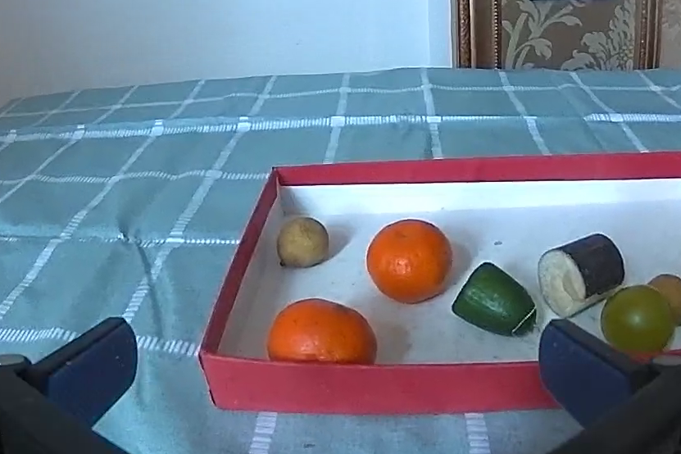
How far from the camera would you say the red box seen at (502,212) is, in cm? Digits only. 39.0
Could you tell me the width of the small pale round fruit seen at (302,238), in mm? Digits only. 29
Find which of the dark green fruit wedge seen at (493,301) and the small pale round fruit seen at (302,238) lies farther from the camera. small pale round fruit
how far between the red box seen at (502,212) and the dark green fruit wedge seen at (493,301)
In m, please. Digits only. 0.124
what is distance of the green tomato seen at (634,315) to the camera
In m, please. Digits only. 0.248
